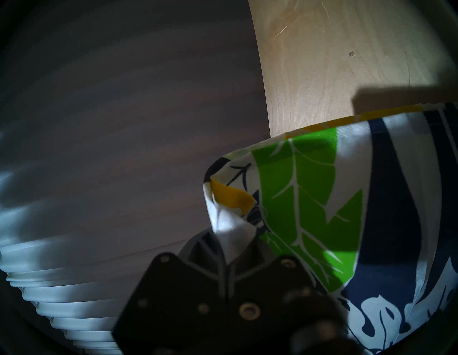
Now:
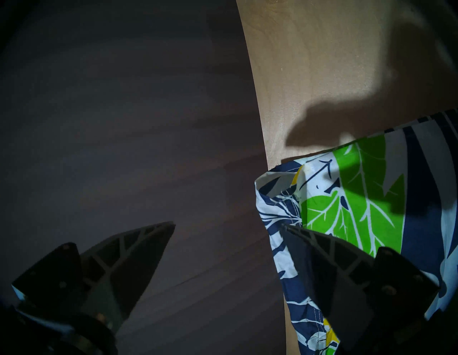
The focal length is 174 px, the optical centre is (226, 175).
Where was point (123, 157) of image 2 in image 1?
[179, 126]
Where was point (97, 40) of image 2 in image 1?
[152, 28]
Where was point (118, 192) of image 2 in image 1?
[174, 153]
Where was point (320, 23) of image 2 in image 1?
[295, 62]
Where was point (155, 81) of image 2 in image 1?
[205, 61]
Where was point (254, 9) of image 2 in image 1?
[263, 37]
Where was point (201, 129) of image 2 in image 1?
[243, 103]
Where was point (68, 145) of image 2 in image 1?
[137, 116]
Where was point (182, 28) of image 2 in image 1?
[227, 9]
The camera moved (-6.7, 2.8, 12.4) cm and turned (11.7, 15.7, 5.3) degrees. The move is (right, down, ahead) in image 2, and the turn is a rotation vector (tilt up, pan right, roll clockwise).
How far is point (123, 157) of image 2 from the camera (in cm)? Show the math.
In image 1: (179, 126)
Lens distortion: too large to triangulate
Estimated depth ≈ 59.0 cm
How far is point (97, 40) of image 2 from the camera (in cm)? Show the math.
In image 1: (152, 28)
Lens distortion: too large to triangulate
Estimated depth ≈ 47.4 cm
